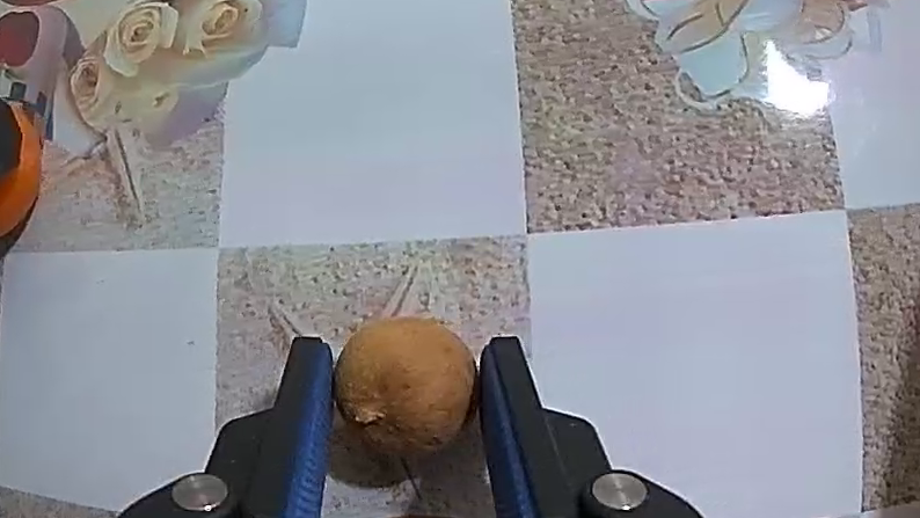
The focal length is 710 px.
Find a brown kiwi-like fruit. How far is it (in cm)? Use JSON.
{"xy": [403, 371], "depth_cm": 11.3}
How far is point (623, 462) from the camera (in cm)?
12.1
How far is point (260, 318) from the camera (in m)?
0.146
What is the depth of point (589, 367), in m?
0.128
